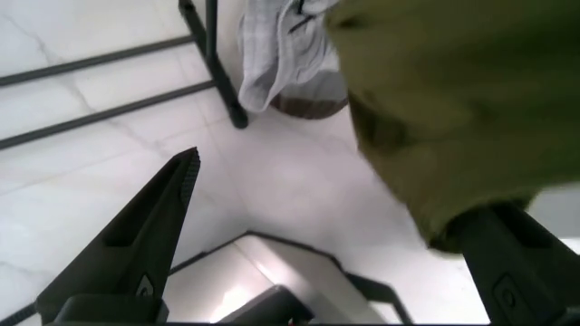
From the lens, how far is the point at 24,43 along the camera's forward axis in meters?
0.681

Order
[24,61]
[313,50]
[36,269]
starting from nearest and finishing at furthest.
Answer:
1. [313,50]
2. [36,269]
3. [24,61]

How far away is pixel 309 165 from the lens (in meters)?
0.786

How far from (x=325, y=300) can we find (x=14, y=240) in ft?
2.052

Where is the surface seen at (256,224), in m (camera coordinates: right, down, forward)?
(-0.079, 0.145, 0.712)

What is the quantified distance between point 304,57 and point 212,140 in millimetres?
433

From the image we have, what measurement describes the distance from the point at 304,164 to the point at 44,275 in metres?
0.611

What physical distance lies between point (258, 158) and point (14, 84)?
574 mm

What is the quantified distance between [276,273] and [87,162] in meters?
0.508

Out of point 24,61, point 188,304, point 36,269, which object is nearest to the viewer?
point 188,304

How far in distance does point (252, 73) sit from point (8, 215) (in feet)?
1.999

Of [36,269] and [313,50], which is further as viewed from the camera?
[36,269]

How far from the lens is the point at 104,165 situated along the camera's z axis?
0.660m

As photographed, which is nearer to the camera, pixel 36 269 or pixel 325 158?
pixel 36 269

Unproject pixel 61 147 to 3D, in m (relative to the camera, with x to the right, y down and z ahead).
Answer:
(-0.510, -0.039, 0.646)

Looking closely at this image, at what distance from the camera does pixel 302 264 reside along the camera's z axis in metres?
0.467

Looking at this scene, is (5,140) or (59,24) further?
(59,24)

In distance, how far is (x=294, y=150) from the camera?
0.785 meters

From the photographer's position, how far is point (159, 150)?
699mm

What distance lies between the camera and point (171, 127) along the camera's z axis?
72.1cm

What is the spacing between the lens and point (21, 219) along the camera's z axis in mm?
593

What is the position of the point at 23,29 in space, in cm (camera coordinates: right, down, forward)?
(-63.4, -32.2, 68.9)

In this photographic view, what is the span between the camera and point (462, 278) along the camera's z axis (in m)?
0.824
